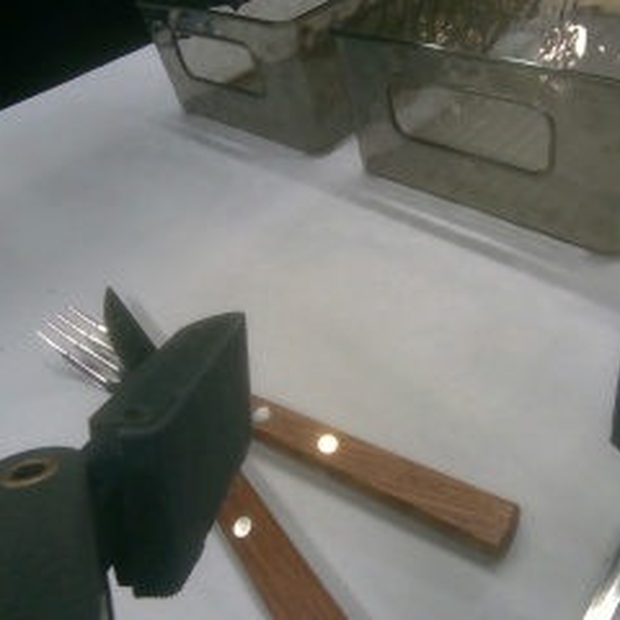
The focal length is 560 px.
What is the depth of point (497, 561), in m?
0.159
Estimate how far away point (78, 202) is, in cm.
33.6
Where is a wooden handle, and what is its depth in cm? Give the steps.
Pixel: (461, 510)
Opposite edges: (372, 494), (389, 453)
Span in pixels = sqrt((389 - 372)**2 + (494 - 453)**2) = 44 px
Physical span ~ 1.3 cm
Depth = focal length * physical span / span in pixels = 560 * 1.3 / 44 = 16.5 cm
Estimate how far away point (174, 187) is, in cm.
33.3
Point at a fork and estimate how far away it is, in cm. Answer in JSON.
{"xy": [288, 577], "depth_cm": 15.3}
